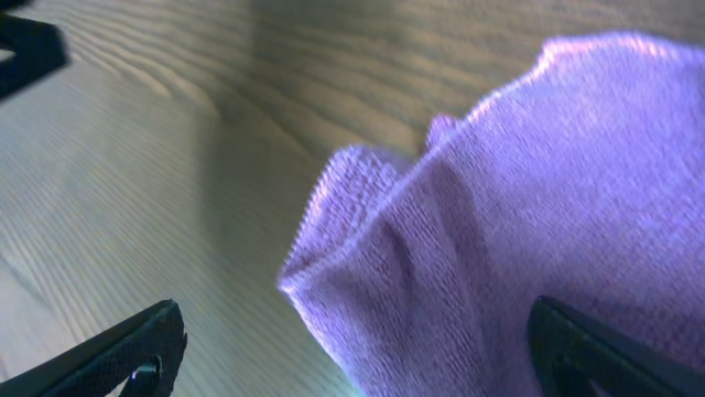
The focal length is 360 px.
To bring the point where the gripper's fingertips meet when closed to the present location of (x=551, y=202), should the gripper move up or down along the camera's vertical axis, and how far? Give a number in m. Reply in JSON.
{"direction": "up", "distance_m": 0.033}

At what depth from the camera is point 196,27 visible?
261mm

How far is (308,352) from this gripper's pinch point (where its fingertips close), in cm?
7.7

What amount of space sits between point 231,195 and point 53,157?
9.15 inches

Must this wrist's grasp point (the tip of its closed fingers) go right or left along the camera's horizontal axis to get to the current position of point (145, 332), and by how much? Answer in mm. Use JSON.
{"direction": "left", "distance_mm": 46}

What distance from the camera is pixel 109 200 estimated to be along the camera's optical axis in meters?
0.262

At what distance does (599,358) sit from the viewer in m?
0.068

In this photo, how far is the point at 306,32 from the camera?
0.208 metres

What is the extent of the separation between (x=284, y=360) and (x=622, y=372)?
0.451 feet

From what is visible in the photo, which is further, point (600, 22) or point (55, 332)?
point (55, 332)

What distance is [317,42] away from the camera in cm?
20.2

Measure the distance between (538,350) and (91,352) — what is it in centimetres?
10.0

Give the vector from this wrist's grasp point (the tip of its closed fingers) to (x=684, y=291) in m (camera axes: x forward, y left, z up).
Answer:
(0.006, -0.095, 0.008)

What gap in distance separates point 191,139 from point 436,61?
0.533 feet

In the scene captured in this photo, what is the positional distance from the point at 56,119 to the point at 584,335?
1.409 ft

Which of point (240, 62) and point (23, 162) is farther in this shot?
point (23, 162)

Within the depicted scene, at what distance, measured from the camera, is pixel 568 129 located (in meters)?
0.118

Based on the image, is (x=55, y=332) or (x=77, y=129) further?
(x=77, y=129)

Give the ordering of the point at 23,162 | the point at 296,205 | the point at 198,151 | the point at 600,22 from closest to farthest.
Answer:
the point at 600,22 → the point at 296,205 → the point at 198,151 → the point at 23,162

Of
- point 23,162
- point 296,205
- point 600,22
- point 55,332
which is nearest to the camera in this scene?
point 600,22

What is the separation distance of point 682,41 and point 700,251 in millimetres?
75

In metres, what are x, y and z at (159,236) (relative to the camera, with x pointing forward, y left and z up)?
(0.227, 0.121, -0.025)

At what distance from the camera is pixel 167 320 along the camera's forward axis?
9.0cm

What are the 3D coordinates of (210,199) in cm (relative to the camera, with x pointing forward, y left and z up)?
(21.3, 8.2, -0.1)

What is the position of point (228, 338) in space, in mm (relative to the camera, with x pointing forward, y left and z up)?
(184, 62, -73)

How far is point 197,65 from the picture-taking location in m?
0.250

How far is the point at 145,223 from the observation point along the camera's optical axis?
0.774 ft
